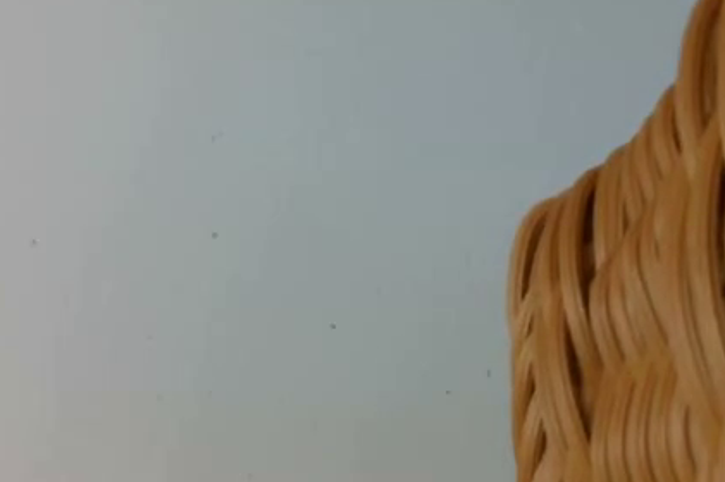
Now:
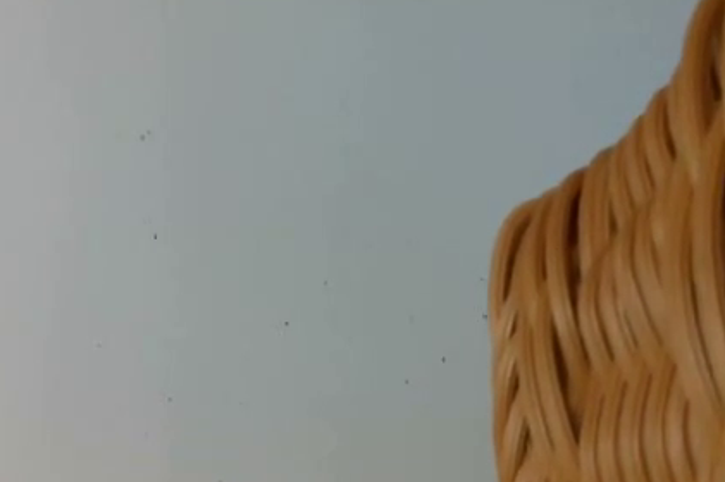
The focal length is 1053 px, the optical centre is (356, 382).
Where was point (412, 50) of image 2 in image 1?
[490, 70]
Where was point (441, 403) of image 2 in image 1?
[483, 422]
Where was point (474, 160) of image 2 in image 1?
[542, 182]
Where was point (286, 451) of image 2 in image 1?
[321, 456]
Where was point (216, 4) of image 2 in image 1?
[300, 16]
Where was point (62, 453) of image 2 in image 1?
[105, 439]
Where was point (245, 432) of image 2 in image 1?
[283, 434]
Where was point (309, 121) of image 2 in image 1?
[380, 134]
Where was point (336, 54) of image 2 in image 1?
[414, 70]
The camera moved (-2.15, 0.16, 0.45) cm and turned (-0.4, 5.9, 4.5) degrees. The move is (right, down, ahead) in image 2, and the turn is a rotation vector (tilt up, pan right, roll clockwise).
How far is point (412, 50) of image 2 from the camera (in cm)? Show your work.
Same point in image 1: (490, 70)
Lens distortion: small
Corrected for the turn = (490, 70) rotated by (0.4, -5.9, -4.5) degrees = (356, 59)
Parallax in x = 356 − 412 = -56 px
Pixels from centre = 356 − 356 = 0 px
Depth = (focal length × move right − pixels from centre × move ahead) ÷ parallax = (1053 × (-2.15) − 0 × 0.45) ÷ (-56) = (-2263.95 − 0) ÷ (-56) = -2263.95 ÷ (-56) = 40.4 cm
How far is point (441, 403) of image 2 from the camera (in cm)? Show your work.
Same point in image 1: (483, 422)
Lens distortion: small
Corrected for the turn = (483, 422) rotated by (0.4, -5.9, -4.5) degrees = (376, 409)
Parallax in x = 376 − 441 = -65 px
Pixels from centre = 376 − 356 = 20 px
Depth = (focal length × move right − pixels from centre × move ahead) ÷ parallax = (1053 × (-2.15) − 20 × 0.45) ÷ (-65) = (-2263.95 − 9) ÷ (-65) = -2272.95 ÷ (-65) = 35.0 cm
